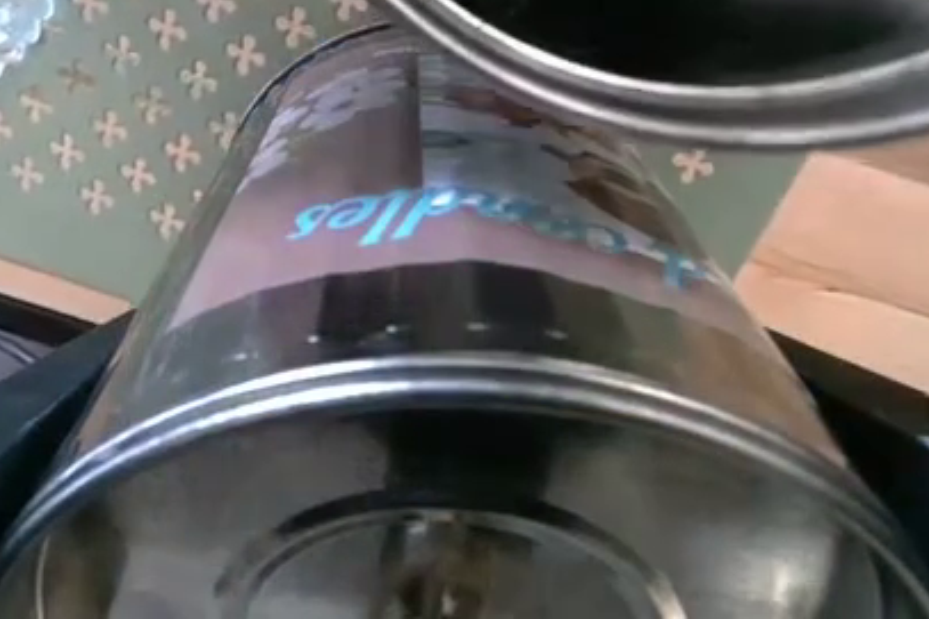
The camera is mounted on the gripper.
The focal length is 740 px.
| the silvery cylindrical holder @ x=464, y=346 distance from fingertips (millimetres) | 53 |
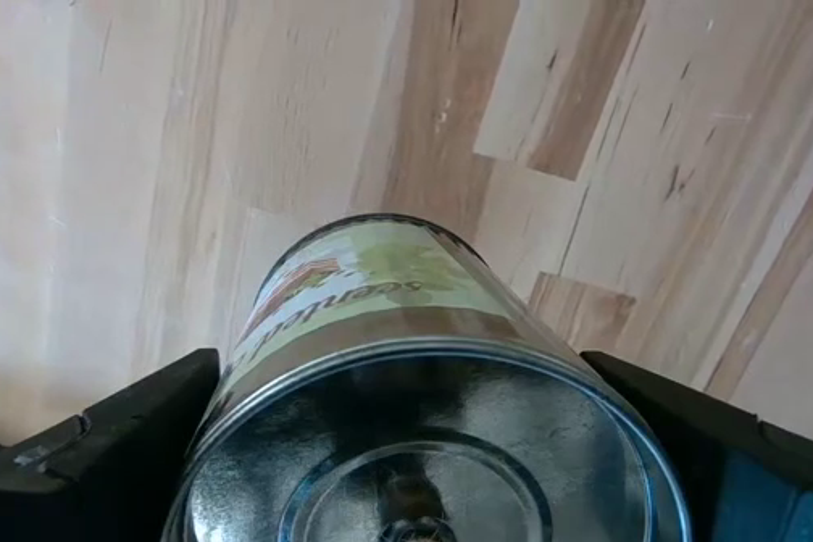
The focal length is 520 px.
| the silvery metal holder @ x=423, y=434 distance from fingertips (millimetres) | 34 |
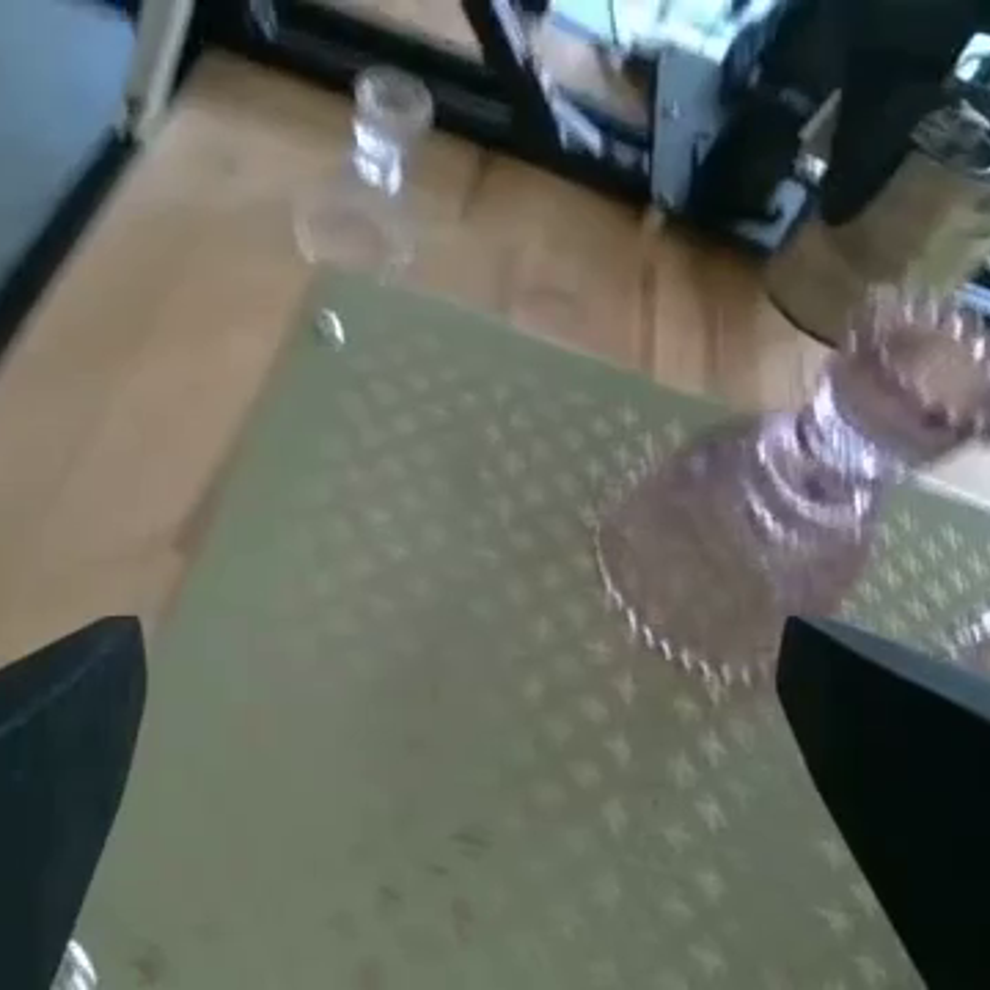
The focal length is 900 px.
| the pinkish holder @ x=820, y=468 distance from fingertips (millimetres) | 126 |
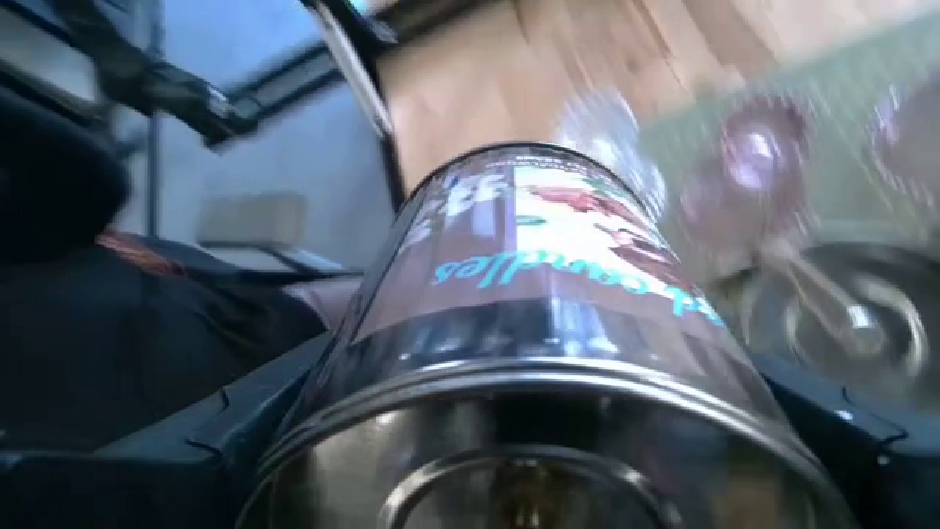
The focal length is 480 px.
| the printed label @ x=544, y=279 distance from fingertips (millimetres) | 41 |
